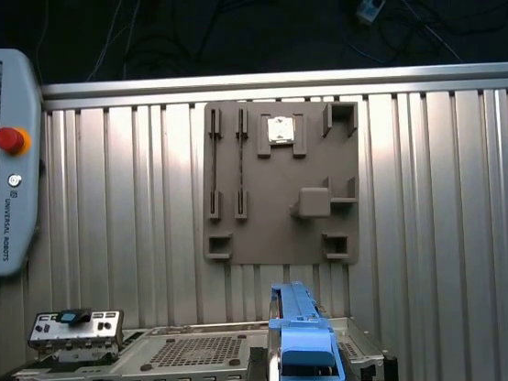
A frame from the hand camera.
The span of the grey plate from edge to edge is 0.202 metres.
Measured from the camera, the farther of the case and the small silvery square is the small silvery square.
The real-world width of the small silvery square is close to 0.034 metres.
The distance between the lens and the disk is 0.113 metres.
